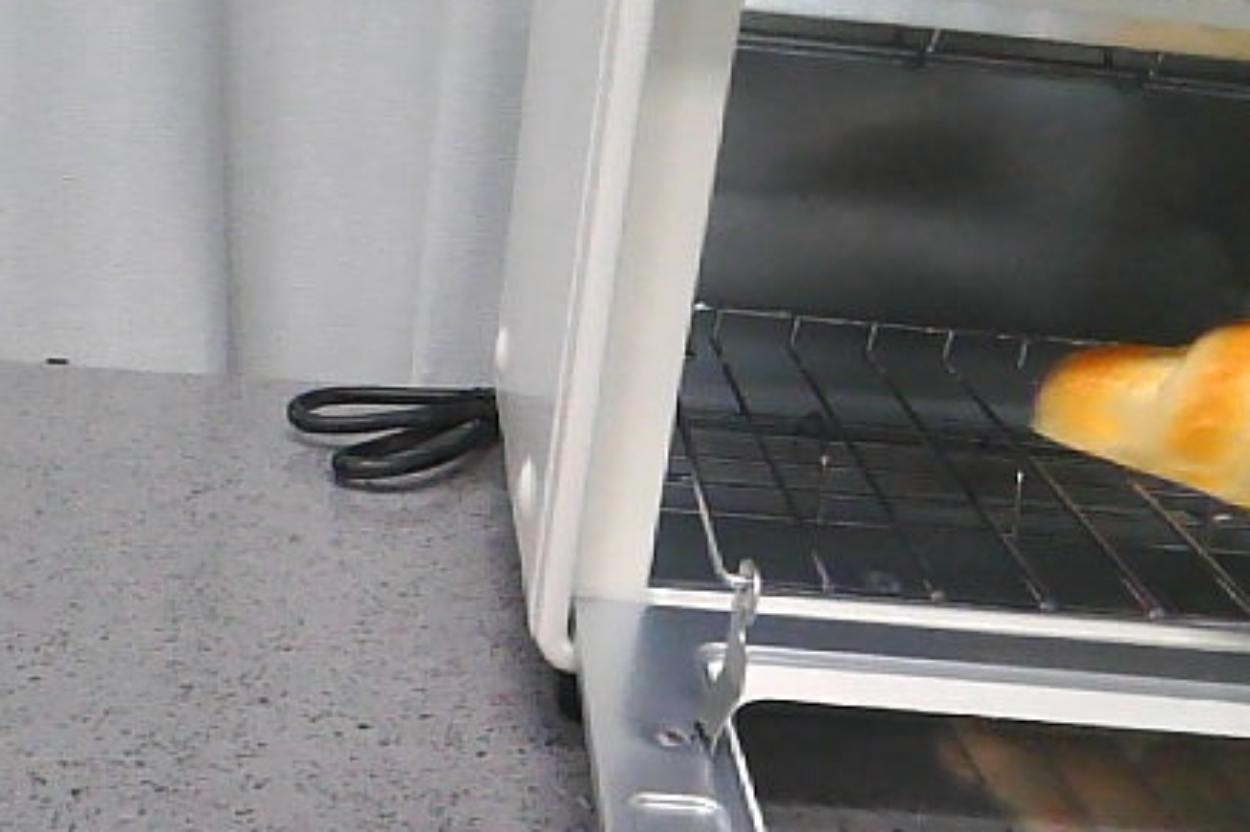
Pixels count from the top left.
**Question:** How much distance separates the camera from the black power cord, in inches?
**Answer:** approximately 21.0 inches

